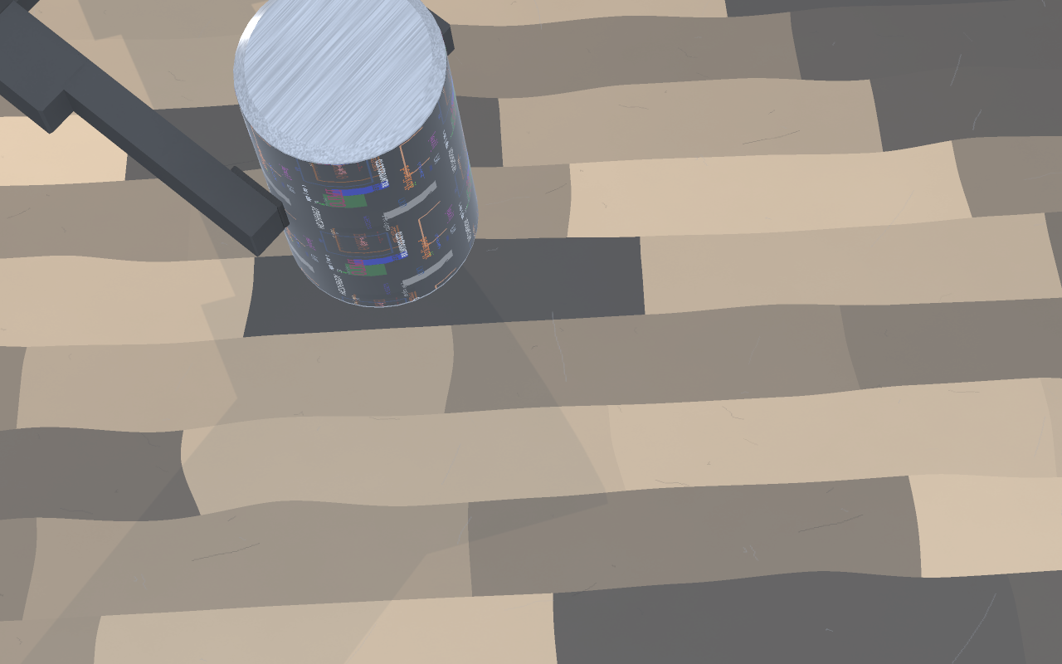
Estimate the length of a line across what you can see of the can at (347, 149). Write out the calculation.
Real span ≈ 6.5 cm
Edge pixels: (262, 167), (461, 126)
Span in the image = √((461 − 262)² + (167 − 126)²) = 203 px
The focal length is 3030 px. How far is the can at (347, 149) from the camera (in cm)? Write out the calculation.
Depth = focal length × real span ÷ span in the image = 3030 × 6.5 ÷ 203 = 97.0 cm
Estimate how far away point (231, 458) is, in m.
1.144
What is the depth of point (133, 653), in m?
1.075
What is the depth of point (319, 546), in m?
1.110
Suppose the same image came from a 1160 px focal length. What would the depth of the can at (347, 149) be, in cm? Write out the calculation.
Depth = focal length × real span ÷ span in the image = 1160 × 6.5 ÷ 203 = 37.1 cm
